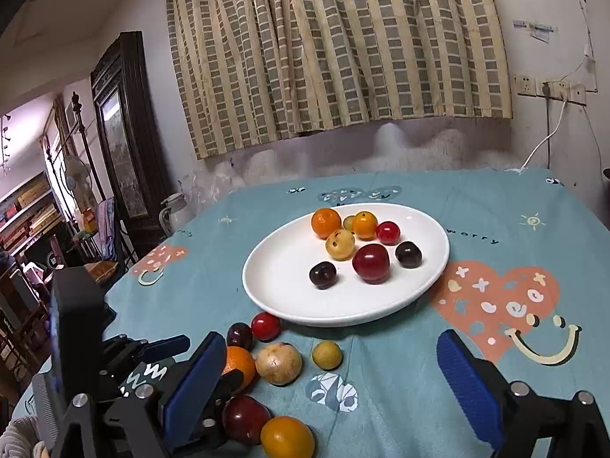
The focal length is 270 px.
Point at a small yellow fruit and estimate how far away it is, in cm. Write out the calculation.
Position in the image: (327, 355)
Edge pixels: (319, 343), (336, 369)
Size in pixels = sqrt((336 - 319)^2 + (369 - 343)^2) = 31 px
Physical size ≈ 2.7 cm
Depth = focal length * physical size / size in pixels = 270 * 2.7 / 31 = 23.5 cm
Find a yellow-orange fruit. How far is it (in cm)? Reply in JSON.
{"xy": [288, 442], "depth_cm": 14.4}
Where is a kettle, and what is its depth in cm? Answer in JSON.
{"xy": [173, 212], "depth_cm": 97.7}
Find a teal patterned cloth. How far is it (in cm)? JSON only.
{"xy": [512, 244], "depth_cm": 29.2}
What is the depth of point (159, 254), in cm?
50.9
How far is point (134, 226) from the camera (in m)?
1.513
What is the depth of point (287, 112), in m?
0.882
